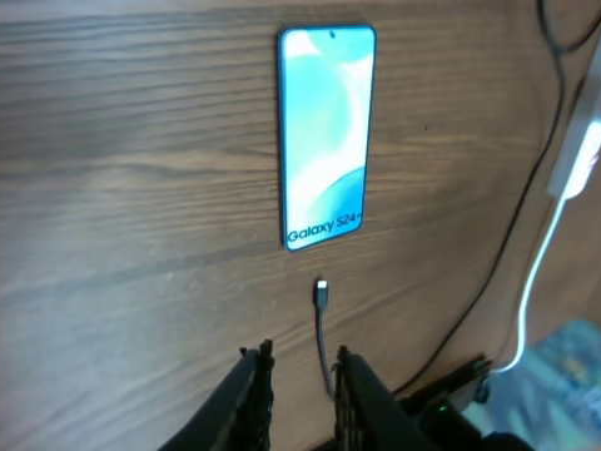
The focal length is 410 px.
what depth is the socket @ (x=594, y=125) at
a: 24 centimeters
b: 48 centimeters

b

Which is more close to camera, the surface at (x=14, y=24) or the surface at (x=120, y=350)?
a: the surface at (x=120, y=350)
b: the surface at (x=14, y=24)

b

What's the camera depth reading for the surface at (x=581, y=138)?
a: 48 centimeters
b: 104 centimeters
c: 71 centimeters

a

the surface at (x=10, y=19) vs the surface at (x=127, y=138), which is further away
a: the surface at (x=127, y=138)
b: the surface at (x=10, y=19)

a

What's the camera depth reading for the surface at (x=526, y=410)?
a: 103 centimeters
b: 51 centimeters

a

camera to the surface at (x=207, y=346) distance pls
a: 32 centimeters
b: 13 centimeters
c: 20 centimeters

a

